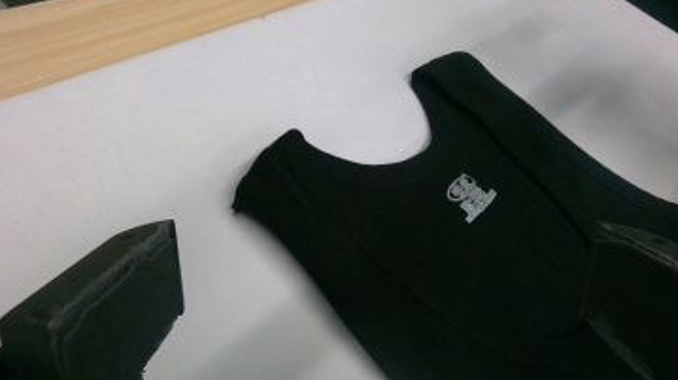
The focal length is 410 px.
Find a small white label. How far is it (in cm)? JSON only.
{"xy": [471, 197], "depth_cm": 23.3}
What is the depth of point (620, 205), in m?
0.26
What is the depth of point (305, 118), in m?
0.24
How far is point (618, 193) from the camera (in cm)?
26.4
